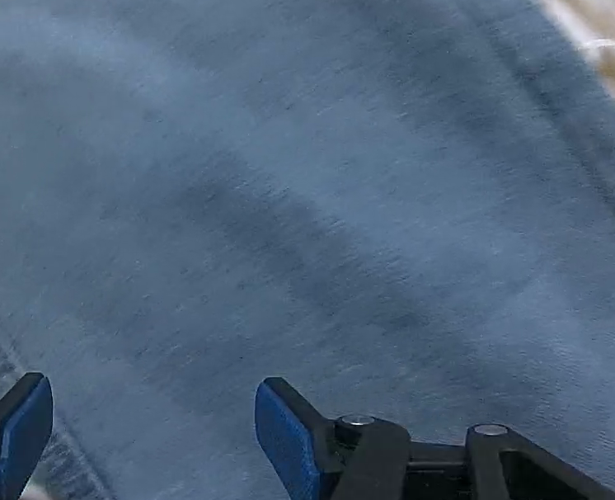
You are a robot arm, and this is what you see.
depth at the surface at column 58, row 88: 216 mm.
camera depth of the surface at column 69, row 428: 184 mm.
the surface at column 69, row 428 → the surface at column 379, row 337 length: 104 mm.
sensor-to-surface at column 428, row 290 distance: 200 mm.
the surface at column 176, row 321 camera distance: 198 mm.
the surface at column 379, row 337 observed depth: 199 mm.
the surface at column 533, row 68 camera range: 200 mm.
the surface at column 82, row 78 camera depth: 217 mm.
